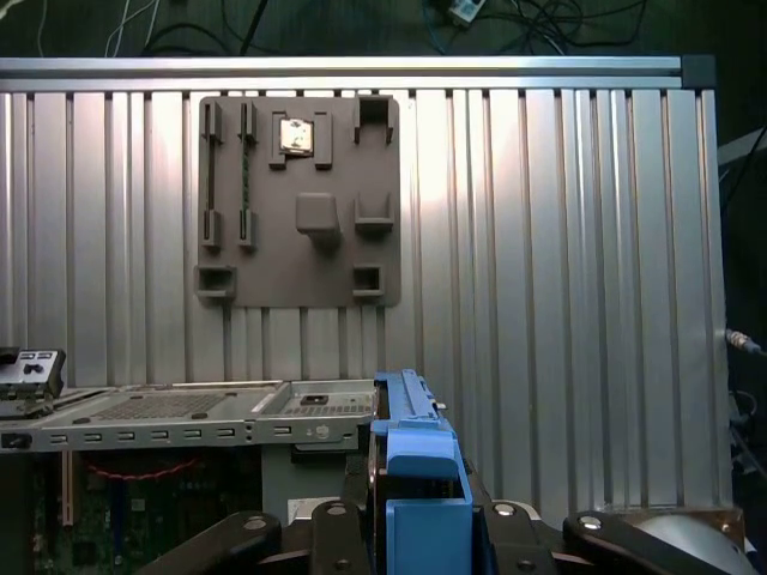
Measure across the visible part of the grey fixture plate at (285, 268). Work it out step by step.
Physical span ~ 21.8 cm
Edge pixels: (297, 97), (297, 306)
Span in pixels = 306 - 97 = 209 px
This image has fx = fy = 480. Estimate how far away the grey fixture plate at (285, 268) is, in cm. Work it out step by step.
Depth = focal length * physical span / span in pixels = 480 * 21.8 / 209 = 50.1 cm
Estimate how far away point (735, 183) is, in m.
1.22
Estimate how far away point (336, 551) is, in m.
0.09
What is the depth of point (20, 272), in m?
0.48
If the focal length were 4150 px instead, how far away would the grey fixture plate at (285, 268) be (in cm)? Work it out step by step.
Depth = focal length * physical span / span in pixels = 4150 * 21.8 / 209 = 432.9 cm
